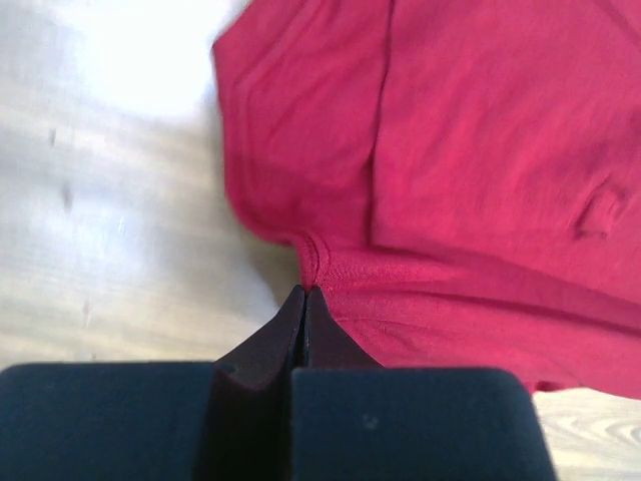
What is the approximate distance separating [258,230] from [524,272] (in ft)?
0.59

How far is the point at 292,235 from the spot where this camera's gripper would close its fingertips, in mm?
61

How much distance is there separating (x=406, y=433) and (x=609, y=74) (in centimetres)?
29.3

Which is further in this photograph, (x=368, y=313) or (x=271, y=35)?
(x=368, y=313)

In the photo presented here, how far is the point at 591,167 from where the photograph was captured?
25.1cm

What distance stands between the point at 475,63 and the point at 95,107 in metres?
0.19

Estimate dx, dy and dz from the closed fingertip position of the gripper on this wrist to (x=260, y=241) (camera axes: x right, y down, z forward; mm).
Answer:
(-28, -19, 63)

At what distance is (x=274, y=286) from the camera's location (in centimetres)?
22.3

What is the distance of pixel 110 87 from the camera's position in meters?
0.17

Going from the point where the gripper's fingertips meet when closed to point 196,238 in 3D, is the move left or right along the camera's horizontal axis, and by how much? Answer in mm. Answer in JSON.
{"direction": "left", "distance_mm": 60}

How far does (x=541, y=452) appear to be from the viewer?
0.03 m

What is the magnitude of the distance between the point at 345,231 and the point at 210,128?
8.7 centimetres

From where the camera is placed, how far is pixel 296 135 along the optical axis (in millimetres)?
198

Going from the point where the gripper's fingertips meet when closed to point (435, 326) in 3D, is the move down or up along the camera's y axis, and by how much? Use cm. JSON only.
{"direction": "down", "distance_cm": 3.5}

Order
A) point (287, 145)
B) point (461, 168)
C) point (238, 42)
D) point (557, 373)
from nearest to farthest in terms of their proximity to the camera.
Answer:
1. point (238, 42)
2. point (287, 145)
3. point (461, 168)
4. point (557, 373)

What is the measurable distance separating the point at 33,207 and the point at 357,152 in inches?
6.19

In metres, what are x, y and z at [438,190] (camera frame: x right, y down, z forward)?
(0.066, -0.032, 0.226)

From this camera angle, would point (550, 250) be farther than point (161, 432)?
Yes

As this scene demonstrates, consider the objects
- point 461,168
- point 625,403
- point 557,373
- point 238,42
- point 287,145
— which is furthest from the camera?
point 625,403

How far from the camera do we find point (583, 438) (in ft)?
1.15

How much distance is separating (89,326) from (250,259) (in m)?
0.09

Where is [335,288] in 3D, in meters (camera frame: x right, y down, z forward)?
(0.006, 0.023, 0.217)

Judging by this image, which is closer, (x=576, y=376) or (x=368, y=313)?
(x=368, y=313)

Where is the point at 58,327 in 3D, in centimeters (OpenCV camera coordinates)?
(-13.5, 4.1, 19.7)

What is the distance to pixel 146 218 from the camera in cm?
19.3

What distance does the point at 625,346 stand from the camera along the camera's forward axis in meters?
0.30

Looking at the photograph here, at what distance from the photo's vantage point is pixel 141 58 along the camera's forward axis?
0.17m
